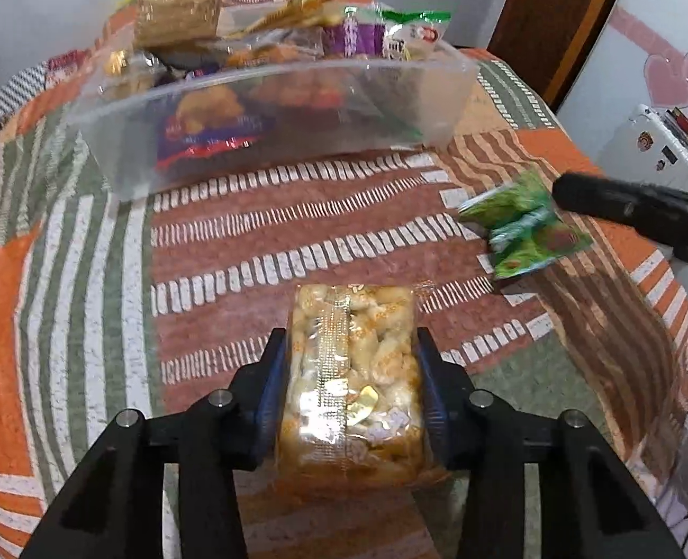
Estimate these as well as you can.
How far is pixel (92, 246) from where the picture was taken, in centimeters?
15.4 cm.

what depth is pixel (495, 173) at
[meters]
0.220 m.

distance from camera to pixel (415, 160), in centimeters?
22.3 cm.

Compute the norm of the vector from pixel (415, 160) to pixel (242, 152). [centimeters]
12.3 cm.

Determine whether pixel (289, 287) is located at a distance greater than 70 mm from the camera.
Yes.

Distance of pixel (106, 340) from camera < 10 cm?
No.

